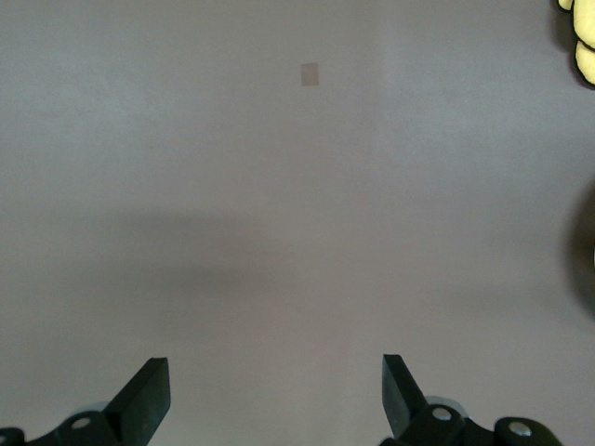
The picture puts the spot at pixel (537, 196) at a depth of 20.2 in.
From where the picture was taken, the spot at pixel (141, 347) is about 23.2 in away.
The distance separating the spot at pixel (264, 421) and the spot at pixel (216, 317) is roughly 7.9 in.
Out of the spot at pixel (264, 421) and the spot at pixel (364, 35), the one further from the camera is the spot at pixel (264, 421).
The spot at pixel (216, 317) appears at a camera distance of 22.5 in.
